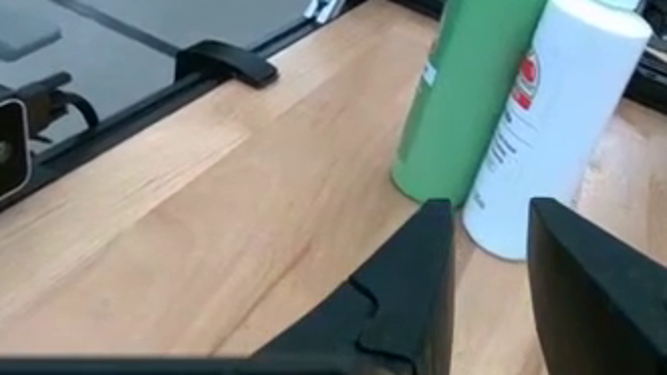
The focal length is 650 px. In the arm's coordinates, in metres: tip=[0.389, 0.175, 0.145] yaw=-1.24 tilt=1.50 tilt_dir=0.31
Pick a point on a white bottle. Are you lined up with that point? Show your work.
White bottle: pixel (593, 35)
Where the gripper would land if it went straight down: below the picture
Offset right in the picture ≈ 0.066 m
Offset up in the picture ≈ 0.175 m
Picture right, in the arm's axes = (cos(yaw), sin(yaw)) = (cos(-1.24), sin(-1.24)) = (0.325, -0.946)
Picture up, in the arm's axes = (-sin(yaw), cos(yaw)) = (0.946, 0.325)
Move = offset right · picture right + offset up · picture up = 0.066 · (0.325, -0.946) + 0.175 · (0.946, 0.325) = (0.187, -0.006) m
Target = tip + move = (0.389, 0.175) + (0.187, -0.006) = (0.576, 0.169) m
Length of the move = √(0.187² + (-0.006)²) = 0.187 m
Lined up (within 0.02 m)? 0.187 ≥ 0.02, so no
